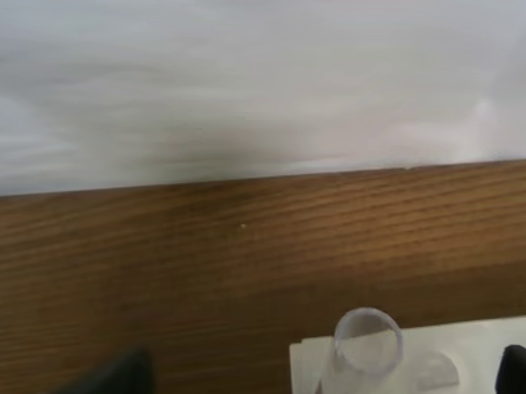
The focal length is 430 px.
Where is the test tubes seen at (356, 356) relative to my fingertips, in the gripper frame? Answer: You'd move 0.010 m right, 0.031 m down and 0.037 m forward.
